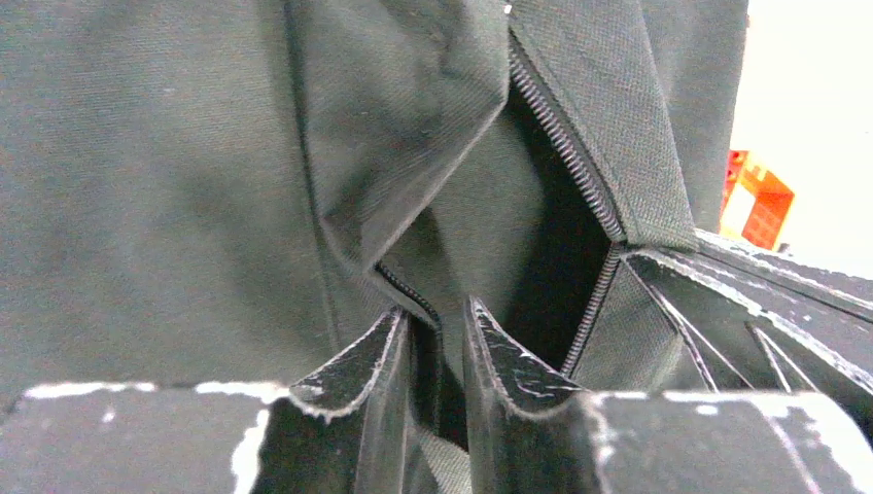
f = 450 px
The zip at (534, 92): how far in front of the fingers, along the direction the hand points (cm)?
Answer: 2.3 centimeters
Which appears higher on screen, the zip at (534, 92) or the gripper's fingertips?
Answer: the zip at (534, 92)
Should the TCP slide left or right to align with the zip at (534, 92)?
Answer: right
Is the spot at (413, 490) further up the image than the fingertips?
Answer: no
